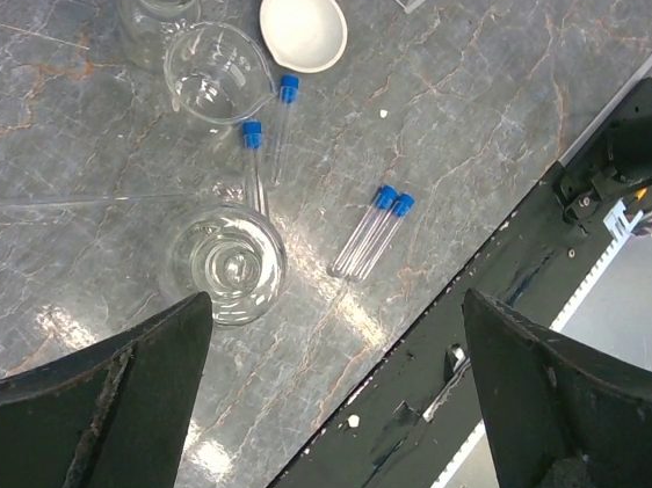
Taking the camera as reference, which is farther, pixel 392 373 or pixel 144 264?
pixel 392 373

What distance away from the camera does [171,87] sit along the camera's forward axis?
0.301 meters

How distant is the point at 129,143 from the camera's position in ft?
0.989

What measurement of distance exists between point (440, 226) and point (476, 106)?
11.8 cm

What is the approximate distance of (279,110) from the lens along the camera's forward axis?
1.112 feet

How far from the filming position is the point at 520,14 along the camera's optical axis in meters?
0.430

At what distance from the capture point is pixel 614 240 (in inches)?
18.82

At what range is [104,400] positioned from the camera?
0.084 m

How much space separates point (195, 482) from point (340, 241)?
20.1 centimetres

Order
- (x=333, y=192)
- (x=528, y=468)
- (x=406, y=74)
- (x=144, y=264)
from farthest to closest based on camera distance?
(x=406, y=74) → (x=333, y=192) → (x=144, y=264) → (x=528, y=468)

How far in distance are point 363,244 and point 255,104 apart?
0.134 meters

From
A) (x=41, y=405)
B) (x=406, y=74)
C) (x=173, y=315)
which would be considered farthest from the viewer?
(x=406, y=74)

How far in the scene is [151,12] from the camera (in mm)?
243

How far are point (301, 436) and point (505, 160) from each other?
30.4 cm

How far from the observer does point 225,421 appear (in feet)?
1.067

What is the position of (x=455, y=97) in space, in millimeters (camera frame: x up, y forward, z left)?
(130, 401, -115)

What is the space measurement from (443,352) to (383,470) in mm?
109

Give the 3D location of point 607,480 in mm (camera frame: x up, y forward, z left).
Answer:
(-36, 68, -43)

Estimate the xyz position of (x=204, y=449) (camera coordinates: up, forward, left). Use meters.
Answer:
(-0.144, 0.320, 0.085)

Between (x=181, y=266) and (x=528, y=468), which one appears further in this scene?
(x=181, y=266)

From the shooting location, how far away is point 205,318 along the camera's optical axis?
144mm

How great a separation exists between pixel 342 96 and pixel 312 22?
0.058 metres

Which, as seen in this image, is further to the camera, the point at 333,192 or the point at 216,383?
the point at 333,192
